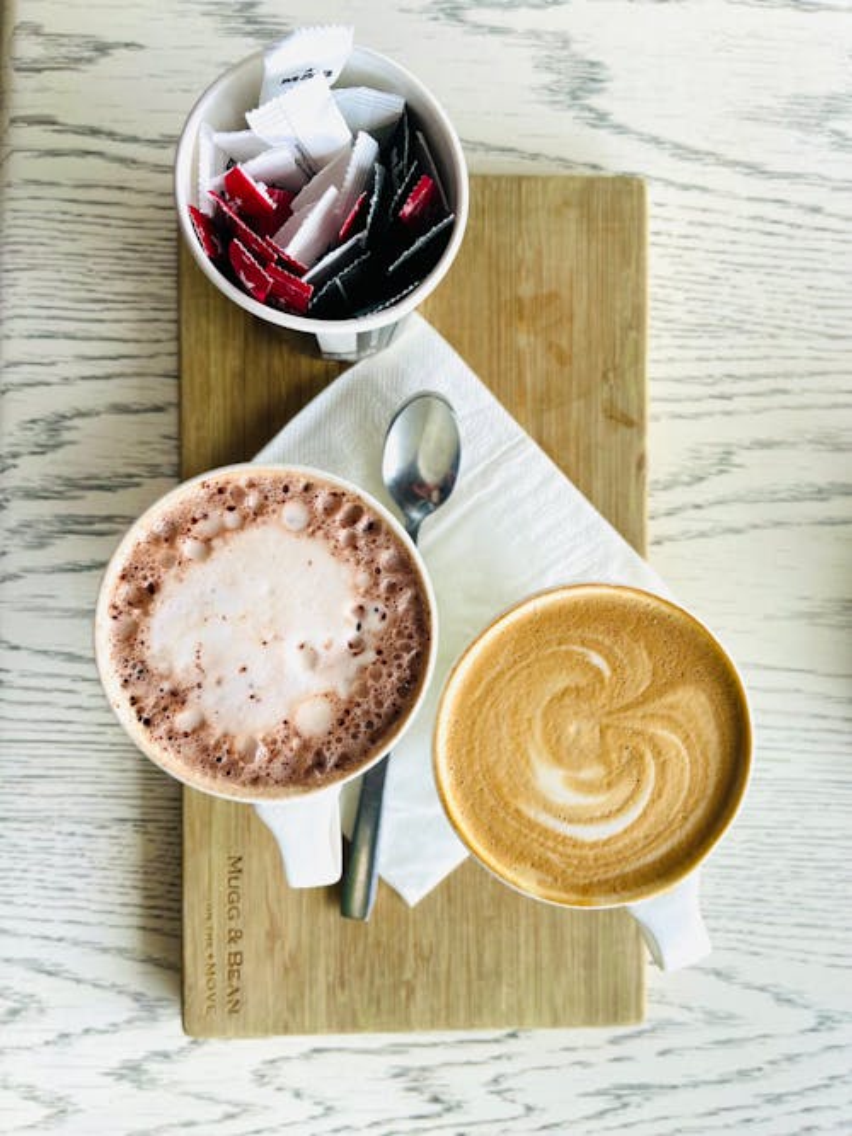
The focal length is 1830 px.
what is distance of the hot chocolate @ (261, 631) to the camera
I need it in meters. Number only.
0.455
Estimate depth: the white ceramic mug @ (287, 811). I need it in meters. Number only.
0.472
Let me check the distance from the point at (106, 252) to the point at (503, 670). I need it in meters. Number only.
0.158
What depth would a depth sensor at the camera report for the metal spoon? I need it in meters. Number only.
0.481
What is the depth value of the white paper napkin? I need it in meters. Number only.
0.484
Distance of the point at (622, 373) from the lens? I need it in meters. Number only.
0.490
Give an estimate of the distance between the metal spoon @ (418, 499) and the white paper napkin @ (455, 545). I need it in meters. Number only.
0.016
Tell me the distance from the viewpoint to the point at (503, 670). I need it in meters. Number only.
0.456
